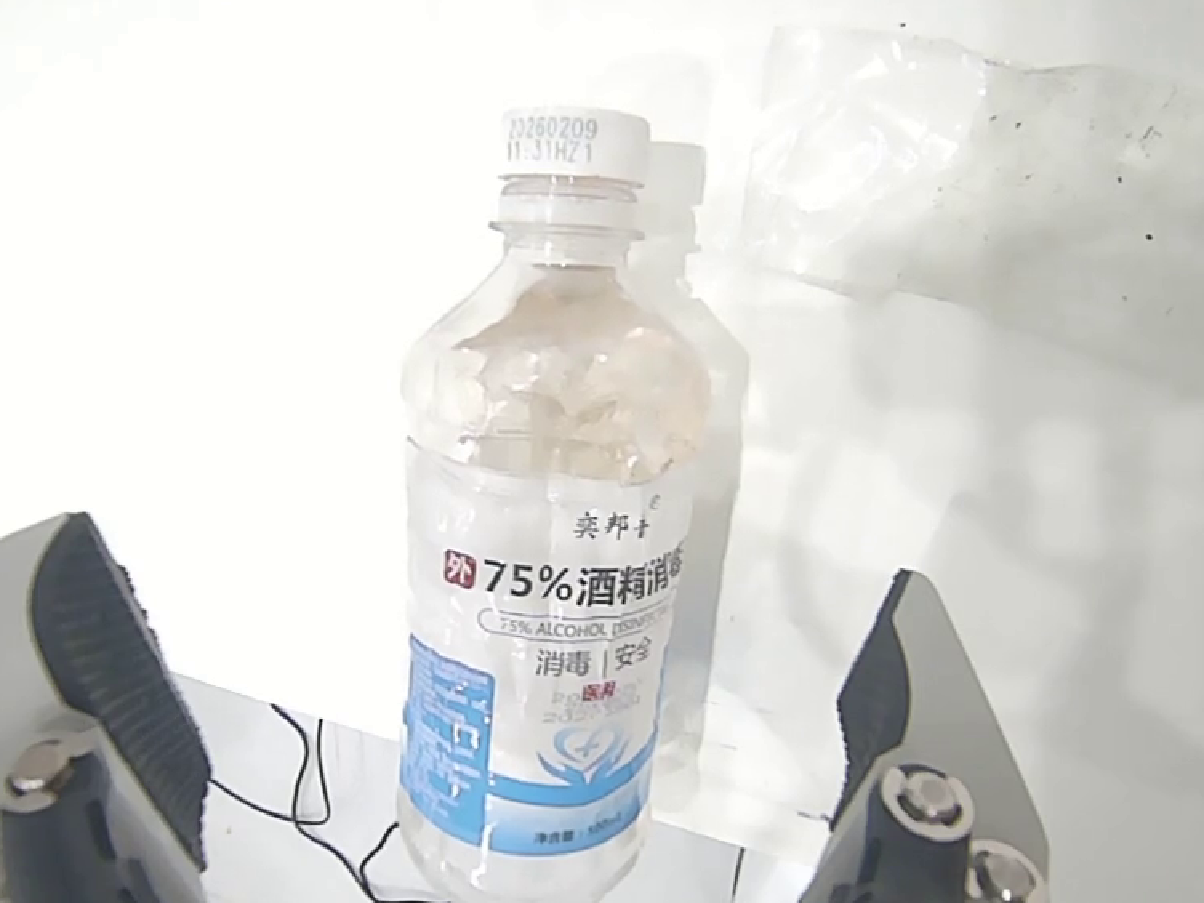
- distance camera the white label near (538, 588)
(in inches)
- 6 in
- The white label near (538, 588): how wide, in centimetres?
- 6 cm
